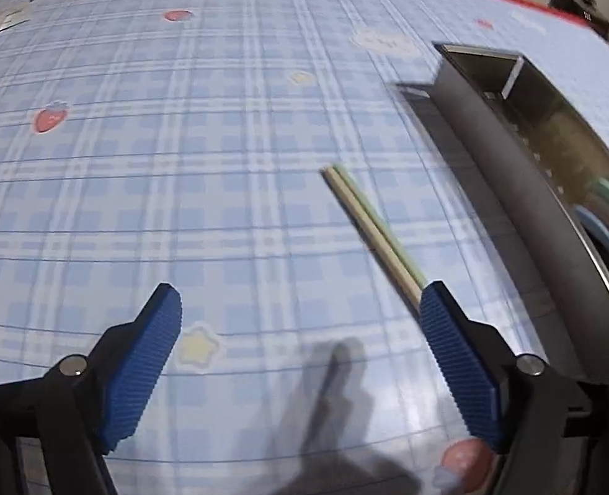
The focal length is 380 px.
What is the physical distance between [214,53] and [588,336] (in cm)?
30.1

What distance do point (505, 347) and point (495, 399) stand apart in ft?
0.056

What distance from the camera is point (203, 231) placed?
171 mm

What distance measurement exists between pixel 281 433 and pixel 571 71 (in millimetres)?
489

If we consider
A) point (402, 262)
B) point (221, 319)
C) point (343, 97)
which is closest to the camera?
point (221, 319)

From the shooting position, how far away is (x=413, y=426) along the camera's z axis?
0.444 feet

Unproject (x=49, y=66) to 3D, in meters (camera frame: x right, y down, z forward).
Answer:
(-0.202, -0.133, 0.225)

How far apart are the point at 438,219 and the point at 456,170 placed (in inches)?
1.73

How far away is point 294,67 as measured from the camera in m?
0.252

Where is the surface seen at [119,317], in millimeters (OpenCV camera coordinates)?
(-75, 31, 143)

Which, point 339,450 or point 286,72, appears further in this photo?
point 286,72

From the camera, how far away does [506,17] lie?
1.337ft

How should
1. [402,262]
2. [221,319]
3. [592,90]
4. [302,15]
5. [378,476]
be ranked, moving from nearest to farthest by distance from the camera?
[378,476], [221,319], [402,262], [302,15], [592,90]

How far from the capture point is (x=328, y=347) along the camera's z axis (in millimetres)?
150

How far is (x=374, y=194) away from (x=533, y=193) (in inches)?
3.42

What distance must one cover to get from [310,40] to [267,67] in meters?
0.060

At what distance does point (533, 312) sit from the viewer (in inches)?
6.62

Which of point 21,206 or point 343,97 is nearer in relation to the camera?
point 21,206

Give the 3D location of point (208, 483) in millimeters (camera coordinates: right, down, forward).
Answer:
(-33, 86, 115)

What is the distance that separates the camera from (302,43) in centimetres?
27.3

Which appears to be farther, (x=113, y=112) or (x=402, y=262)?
(x=113, y=112)

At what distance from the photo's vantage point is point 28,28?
257 millimetres

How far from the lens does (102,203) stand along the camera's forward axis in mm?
170
